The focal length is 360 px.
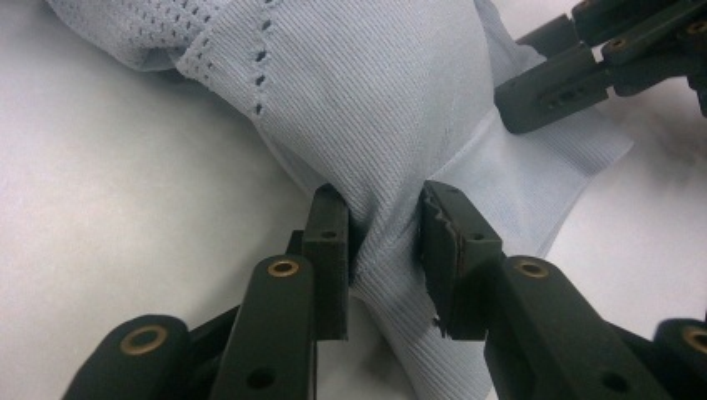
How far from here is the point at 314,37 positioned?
3.42 inches

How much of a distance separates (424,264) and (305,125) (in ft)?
0.150

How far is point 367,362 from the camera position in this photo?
0.387 feet

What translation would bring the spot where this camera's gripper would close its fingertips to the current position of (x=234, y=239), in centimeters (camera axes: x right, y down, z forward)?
(-5.2, 0.6, 1.4)

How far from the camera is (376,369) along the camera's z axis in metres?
0.118

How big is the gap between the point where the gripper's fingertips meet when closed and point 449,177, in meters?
0.031

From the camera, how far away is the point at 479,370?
9.5 cm

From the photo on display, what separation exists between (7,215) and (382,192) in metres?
0.123

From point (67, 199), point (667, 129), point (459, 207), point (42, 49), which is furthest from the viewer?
point (667, 129)

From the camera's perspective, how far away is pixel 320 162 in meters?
0.092

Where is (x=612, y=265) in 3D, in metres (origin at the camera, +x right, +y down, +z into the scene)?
(0.114, 0.029, 0.158)

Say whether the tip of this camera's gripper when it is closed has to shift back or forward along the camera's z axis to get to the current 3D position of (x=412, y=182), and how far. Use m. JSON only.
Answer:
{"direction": "back", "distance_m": 0.019}

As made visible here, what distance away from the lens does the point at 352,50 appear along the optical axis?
0.285 ft

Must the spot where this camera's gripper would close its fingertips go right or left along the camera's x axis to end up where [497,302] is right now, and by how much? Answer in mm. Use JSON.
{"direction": "right", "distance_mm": 18}

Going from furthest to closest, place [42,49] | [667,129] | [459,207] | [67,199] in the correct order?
[667,129] > [42,49] > [67,199] > [459,207]

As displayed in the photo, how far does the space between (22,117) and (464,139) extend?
16.4cm

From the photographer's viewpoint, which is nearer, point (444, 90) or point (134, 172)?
point (444, 90)

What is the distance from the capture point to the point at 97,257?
116mm

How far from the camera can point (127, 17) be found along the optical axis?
0.336ft

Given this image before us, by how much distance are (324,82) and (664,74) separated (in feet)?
0.376

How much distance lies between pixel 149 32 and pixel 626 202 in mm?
213

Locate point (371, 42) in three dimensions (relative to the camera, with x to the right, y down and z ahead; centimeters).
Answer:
(0.4, -3.8, 8.8)

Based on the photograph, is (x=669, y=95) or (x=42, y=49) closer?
(x=42, y=49)

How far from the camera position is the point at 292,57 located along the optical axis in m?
0.088

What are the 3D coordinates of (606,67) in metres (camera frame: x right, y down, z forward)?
(0.095, -0.050, 0.135)

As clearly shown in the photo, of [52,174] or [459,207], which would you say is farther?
[52,174]
